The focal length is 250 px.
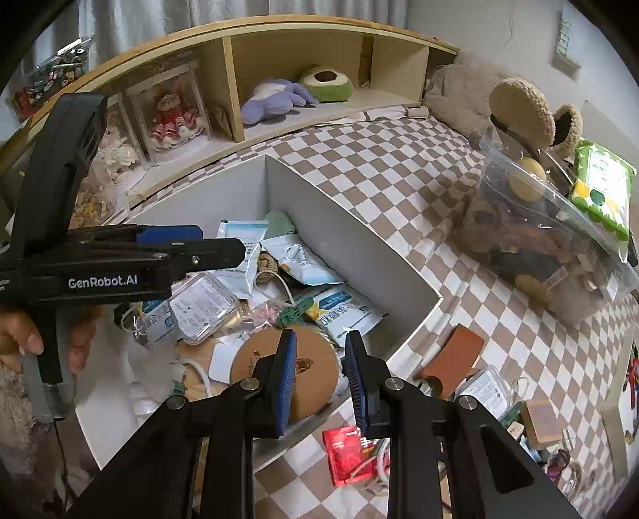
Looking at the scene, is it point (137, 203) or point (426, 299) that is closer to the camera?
point (426, 299)

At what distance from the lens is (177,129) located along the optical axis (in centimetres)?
37.0

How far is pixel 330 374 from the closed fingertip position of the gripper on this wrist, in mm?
60

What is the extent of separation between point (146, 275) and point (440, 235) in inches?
14.74

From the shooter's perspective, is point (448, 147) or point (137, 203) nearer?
point (137, 203)

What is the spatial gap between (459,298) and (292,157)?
370 mm

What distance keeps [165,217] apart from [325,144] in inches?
14.48

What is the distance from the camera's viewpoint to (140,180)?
356 mm

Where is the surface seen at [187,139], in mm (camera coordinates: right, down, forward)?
(-278, -276, 401)

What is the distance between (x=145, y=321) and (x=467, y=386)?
1.066 feet

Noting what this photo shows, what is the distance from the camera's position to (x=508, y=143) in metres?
0.199

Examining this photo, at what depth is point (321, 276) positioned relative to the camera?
0.234 meters

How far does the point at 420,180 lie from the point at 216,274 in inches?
15.35

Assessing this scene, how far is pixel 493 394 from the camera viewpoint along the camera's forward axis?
0.650 ft

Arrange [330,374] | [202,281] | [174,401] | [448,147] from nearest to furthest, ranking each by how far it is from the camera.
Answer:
[174,401] → [330,374] → [202,281] → [448,147]

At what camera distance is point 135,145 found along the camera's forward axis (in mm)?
331

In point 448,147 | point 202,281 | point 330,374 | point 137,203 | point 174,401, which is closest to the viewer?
point 174,401

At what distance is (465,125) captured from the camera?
1.803ft

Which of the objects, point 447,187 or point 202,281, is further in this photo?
point 447,187

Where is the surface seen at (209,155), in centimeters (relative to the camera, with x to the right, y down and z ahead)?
(-21.4, -22.6, 40.1)

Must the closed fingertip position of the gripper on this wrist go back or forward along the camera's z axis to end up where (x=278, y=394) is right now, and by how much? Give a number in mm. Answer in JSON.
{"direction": "back", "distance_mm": 58}

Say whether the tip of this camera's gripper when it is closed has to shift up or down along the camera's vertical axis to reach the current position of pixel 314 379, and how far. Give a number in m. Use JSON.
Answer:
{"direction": "down", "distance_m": 0.043}

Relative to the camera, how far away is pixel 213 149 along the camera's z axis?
0.418 metres

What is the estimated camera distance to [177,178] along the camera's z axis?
1.215 ft

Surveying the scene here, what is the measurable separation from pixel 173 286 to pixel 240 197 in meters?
0.124

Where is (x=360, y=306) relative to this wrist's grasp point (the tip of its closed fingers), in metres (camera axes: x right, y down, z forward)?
(0.036, -0.004, 0.104)

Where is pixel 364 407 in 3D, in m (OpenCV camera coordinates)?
(0.013, 0.043, 0.069)
